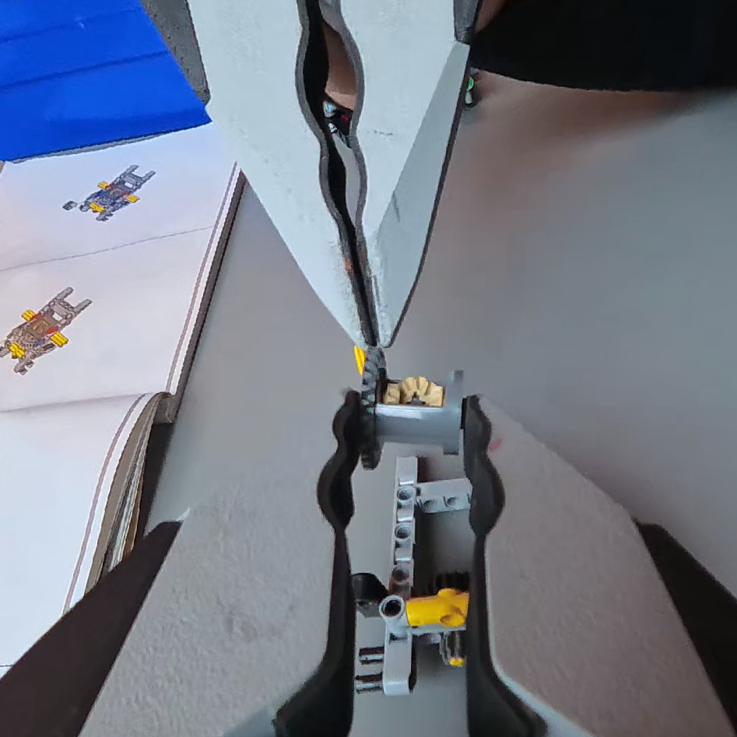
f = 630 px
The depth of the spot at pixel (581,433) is 8.6 inches.
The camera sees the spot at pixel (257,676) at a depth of 2.7 inches.
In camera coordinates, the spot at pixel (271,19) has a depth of 5.9 inches.
